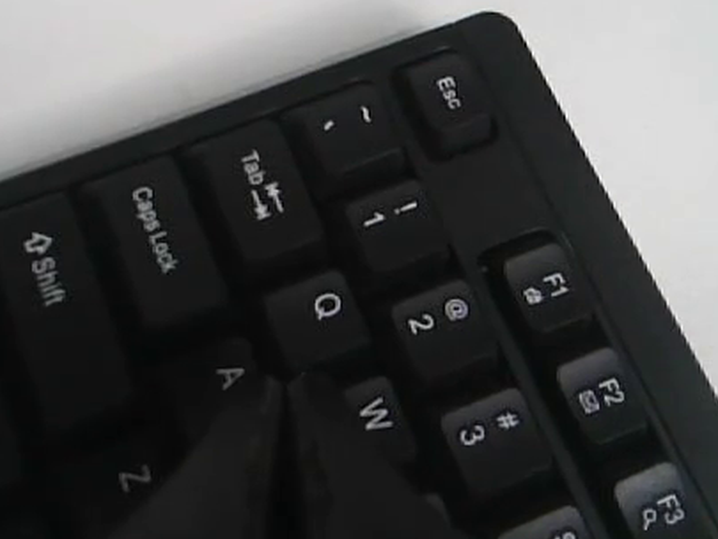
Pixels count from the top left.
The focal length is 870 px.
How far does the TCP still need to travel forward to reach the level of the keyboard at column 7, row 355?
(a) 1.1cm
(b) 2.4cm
(b) 2.4cm
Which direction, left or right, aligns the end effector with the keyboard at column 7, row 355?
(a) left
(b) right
(a) left
